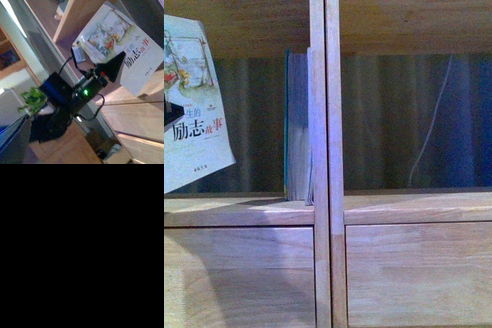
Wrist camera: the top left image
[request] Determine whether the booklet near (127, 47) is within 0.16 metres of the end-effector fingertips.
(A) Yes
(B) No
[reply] B
